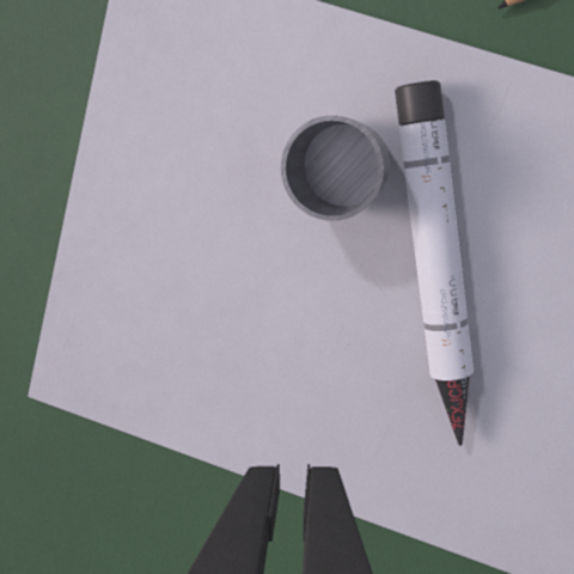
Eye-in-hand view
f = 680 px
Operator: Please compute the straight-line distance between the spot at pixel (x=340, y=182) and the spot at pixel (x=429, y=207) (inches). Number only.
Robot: 1.5
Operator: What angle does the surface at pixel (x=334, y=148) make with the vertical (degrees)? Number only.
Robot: 90
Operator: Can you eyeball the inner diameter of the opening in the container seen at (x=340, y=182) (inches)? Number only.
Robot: 1.3
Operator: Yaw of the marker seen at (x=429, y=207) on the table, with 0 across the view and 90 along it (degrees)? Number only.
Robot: 81
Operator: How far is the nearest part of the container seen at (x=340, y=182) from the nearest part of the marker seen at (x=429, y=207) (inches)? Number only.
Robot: 0.2
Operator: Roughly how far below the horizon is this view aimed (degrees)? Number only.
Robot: 73
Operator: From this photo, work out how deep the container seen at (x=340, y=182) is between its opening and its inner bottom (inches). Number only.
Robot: 1.3
